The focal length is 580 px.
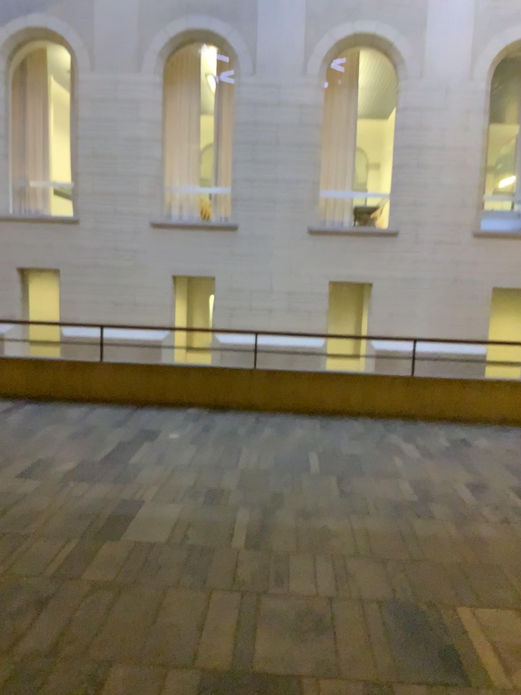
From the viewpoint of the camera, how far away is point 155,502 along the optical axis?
152 inches

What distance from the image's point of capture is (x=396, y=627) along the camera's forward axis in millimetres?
2590

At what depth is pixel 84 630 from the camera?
2.49 m

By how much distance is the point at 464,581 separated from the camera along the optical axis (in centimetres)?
303

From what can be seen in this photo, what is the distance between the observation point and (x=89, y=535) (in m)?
3.35

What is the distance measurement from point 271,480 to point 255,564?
129cm

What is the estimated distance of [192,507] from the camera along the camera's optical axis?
381 cm

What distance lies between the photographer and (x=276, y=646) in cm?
243

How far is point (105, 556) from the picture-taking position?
311 centimetres

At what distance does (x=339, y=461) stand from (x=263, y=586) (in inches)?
82.9

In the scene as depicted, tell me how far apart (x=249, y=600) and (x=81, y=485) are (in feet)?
5.92

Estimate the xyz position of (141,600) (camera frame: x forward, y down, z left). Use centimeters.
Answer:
(272, 122, 56)

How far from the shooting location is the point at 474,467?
4.82m

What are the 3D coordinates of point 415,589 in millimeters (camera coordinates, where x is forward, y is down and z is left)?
(2920, 1252, -783)

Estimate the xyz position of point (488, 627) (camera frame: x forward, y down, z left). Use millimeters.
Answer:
(2633, 1301, -1038)
